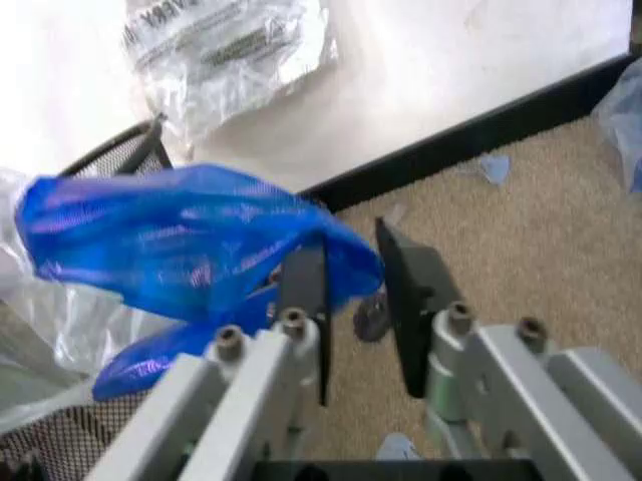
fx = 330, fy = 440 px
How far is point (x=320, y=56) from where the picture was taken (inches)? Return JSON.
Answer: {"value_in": 16.7}
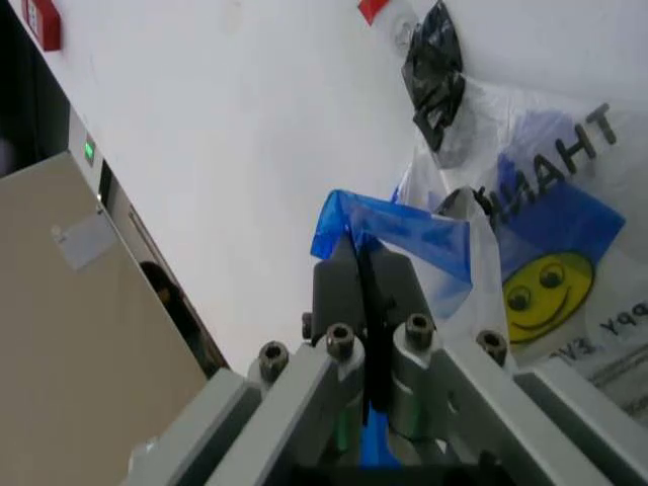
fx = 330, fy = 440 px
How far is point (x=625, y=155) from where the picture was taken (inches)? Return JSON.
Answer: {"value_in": 11.8}
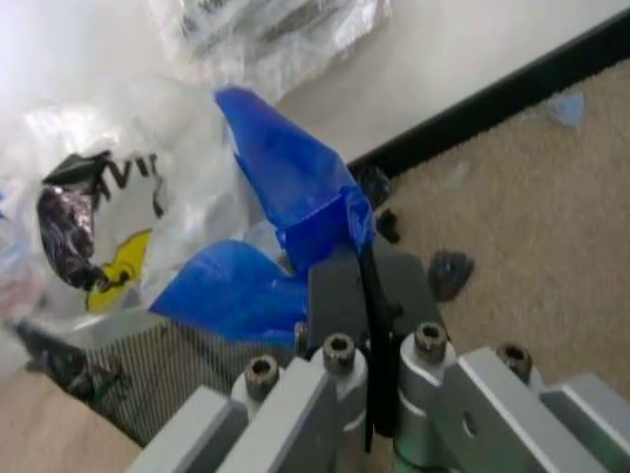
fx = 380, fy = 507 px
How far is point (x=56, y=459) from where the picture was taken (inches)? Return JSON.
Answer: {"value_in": 29.2}
